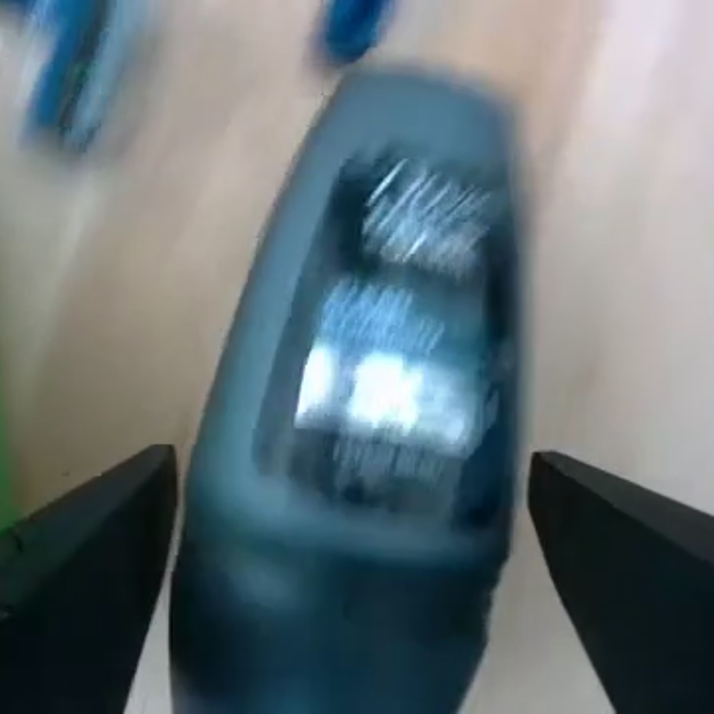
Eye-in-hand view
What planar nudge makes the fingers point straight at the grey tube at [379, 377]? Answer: right 0.1 centimeters, up 2.3 centimeters
